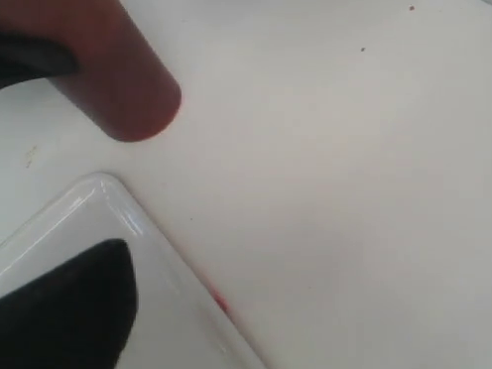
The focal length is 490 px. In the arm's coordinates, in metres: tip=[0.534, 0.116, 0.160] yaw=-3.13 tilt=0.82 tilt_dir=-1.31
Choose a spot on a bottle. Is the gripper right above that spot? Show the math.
Bottle: at (103, 58)
Where the gripper would land: (392, 350)
Error right in the picture ~ -0.169 m
Error up in the picture ~ 0.174 m
Picture right, in the arm's axes = (cos(yaw), sin(yaw)) = (cos(-3.13), sin(-3.13)) = (-1.000, -0.012)
Picture up, in the arm's axes = (-sin(yaw), cos(yaw)) = (0.012, -1.000)
Move = error right * picture right + error up * picture up = -0.169 * (-1.000, -0.012) + 0.174 * (0.012, -1.000) = (0.171, -0.172) m
Target = tip + move = (0.534, 0.116) + (0.171, -0.172) = (0.705, -0.056) m
Distance to move = sqrt(0.171**2 + (-0.172)**2) = 0.243 m
Lined up (within 0.02 m)? 0.243 >= 0.02, so no
